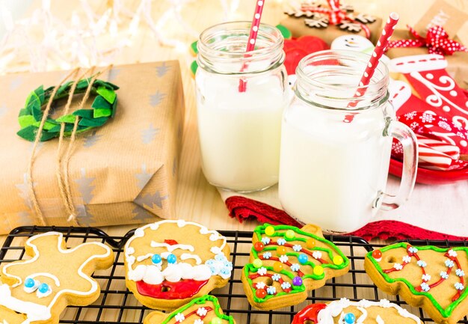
Query: Edge to edge, how wide is the christmas tree cookie at (289, 265)? [inches]
Result: About 2.6 inches
Query: Length of the green felt wreath? [inches]
Result: About 3.0 inches
Query: Please give distance of the santa face cookie at (175, 263) from the second glass mason jar at (240, 110). [inches]
Result: About 5.1 inches
Query: the red and white striped straw at (377, 52) how wide
[inches]
Result: About 0.2 inches
